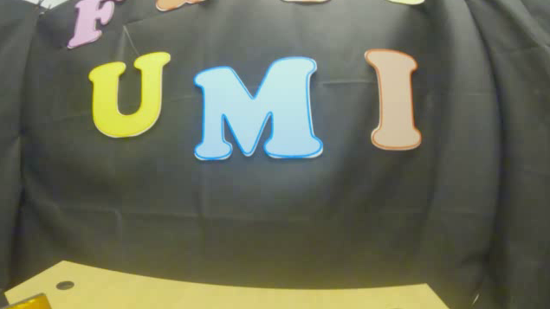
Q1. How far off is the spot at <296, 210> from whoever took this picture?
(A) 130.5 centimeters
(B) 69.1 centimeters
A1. (B)

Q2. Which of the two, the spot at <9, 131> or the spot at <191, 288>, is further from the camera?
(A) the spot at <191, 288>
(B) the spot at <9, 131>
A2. (B)

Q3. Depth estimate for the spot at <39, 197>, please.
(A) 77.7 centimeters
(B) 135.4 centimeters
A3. (A)

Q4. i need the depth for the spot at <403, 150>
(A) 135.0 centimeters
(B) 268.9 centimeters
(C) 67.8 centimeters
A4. (C)

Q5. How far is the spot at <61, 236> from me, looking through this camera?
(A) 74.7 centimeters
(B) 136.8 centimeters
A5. (A)

